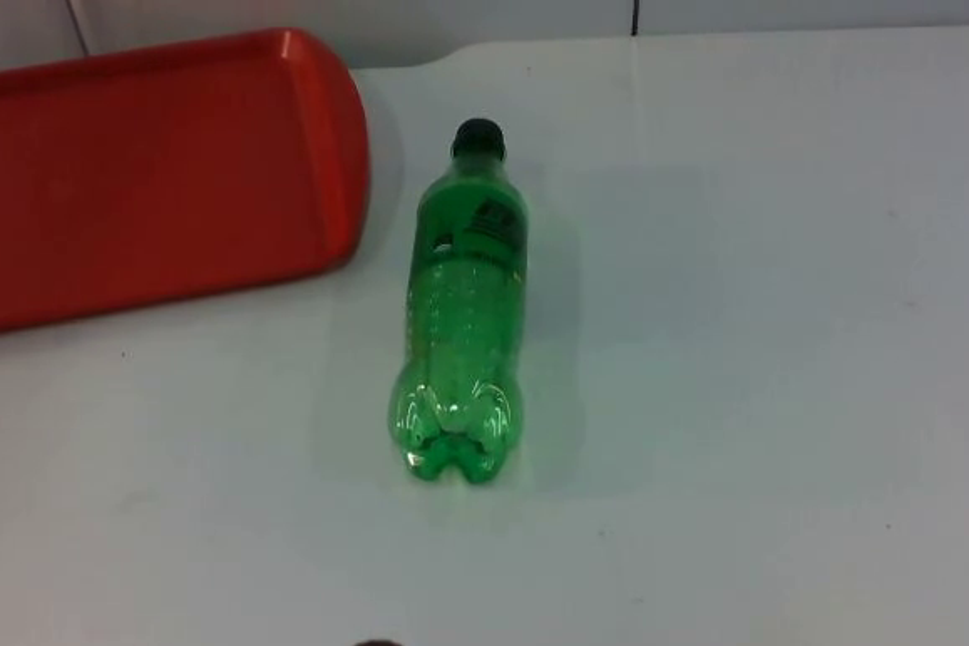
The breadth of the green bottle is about 2 inches.
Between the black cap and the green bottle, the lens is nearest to the green bottle.
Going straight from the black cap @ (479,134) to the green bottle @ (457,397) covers 8 inches.
